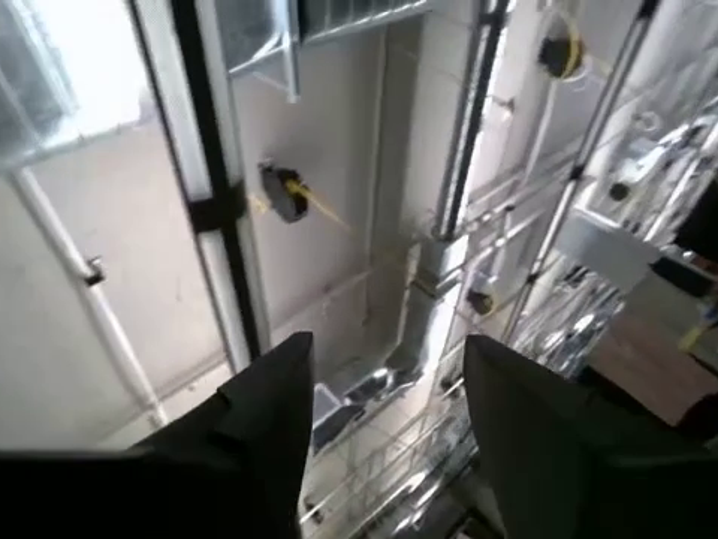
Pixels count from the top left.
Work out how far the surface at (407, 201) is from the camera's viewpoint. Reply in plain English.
Approximately 5.2 ft.

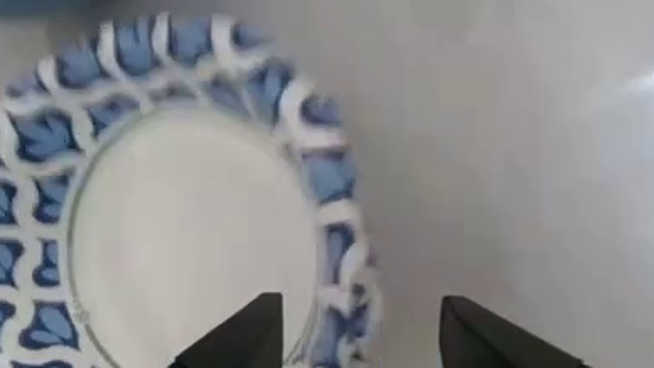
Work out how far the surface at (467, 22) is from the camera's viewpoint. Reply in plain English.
Approximately 0.8 ft.

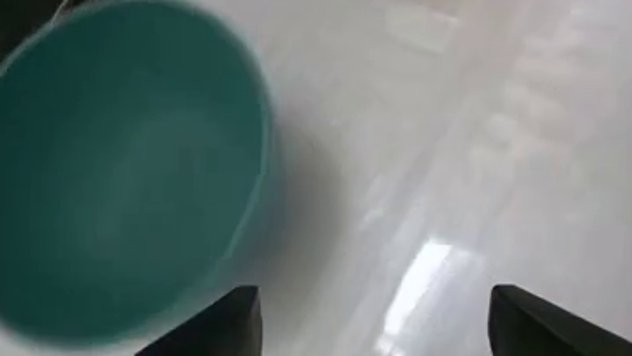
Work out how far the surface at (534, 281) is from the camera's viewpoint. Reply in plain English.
Approximately 0.8 ft.

